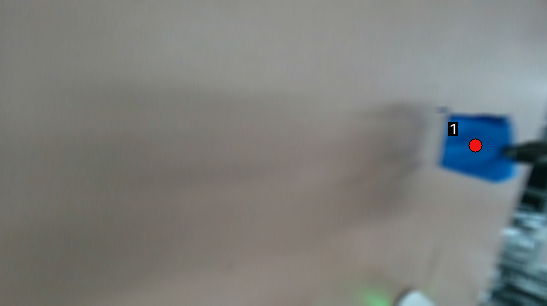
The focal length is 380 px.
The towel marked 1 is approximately 12.7cm in width.
